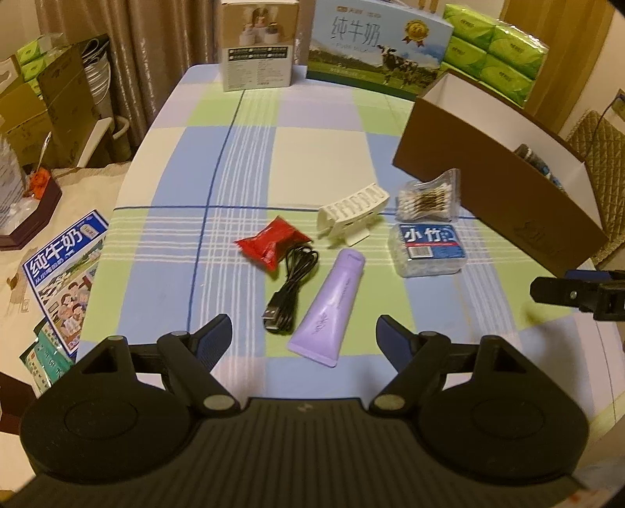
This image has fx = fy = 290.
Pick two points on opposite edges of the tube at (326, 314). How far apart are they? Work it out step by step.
Physical size ≈ 11.2 cm
Edge pixels: (309, 358), (354, 250)
Apparent size = √((354 - 309)² + (358 - 250)²) = 117 px
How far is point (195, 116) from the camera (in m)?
0.434
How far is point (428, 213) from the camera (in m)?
0.350
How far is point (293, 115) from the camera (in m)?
0.459
